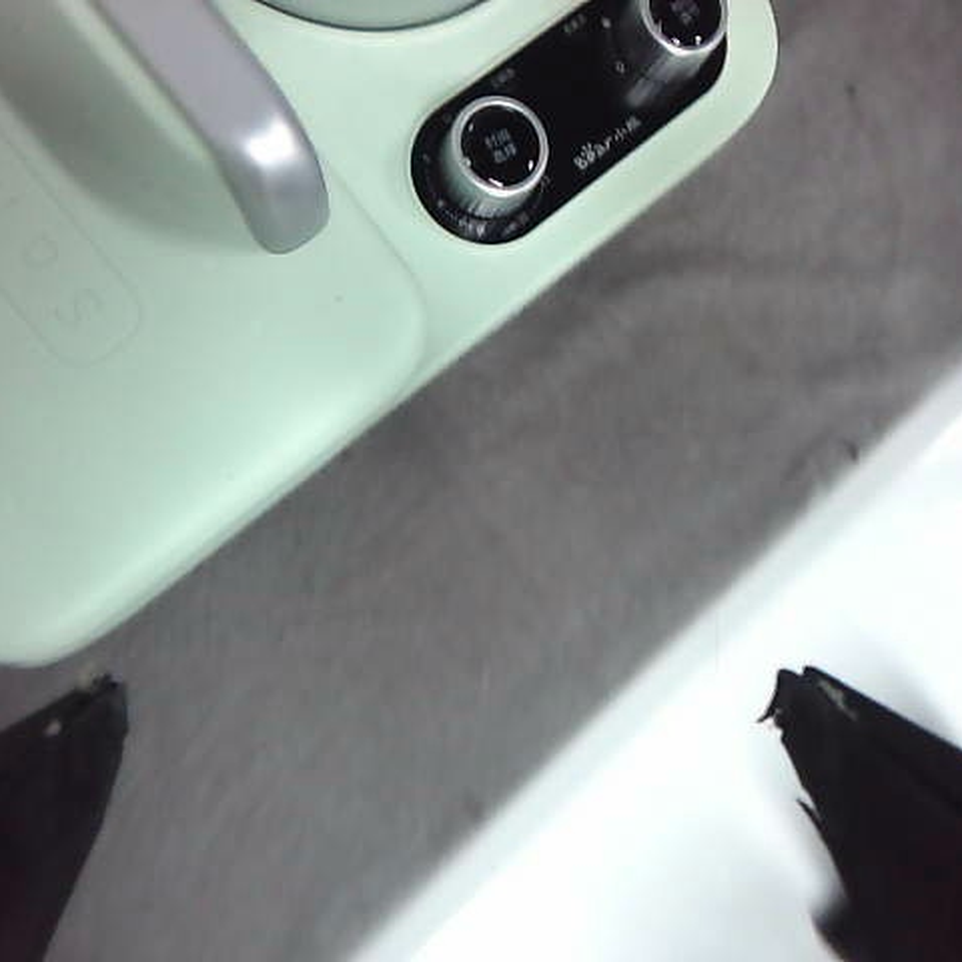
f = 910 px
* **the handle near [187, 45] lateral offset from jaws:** 6.8 centimetres to the left.
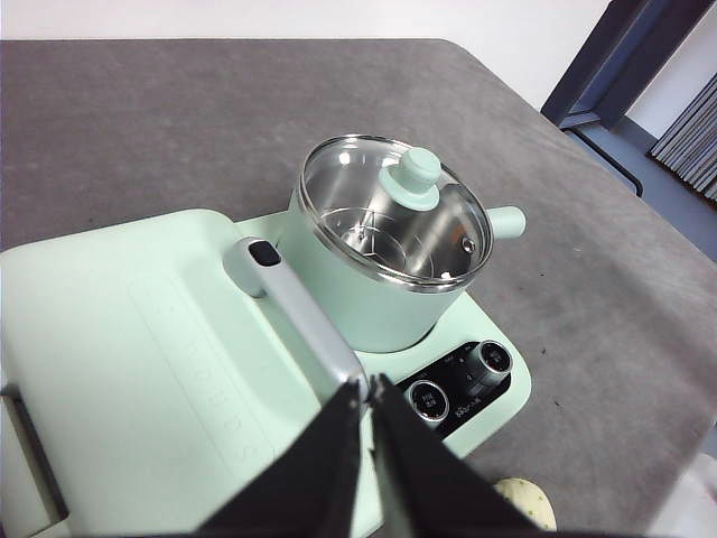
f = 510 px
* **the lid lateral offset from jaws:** 1.3 centimetres to the right.
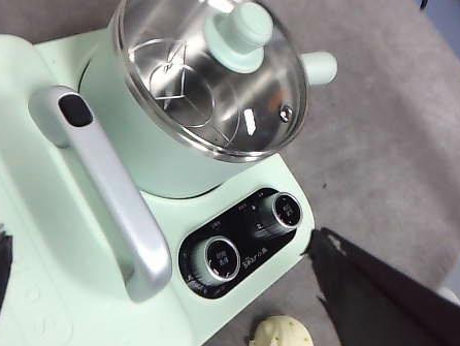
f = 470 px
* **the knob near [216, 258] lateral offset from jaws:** 3.7 centimetres to the right.
